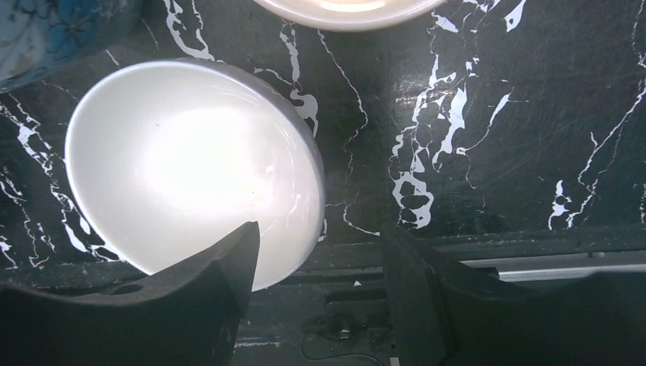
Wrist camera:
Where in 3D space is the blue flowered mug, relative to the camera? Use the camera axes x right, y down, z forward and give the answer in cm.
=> -8.8, -5.1, 10.7
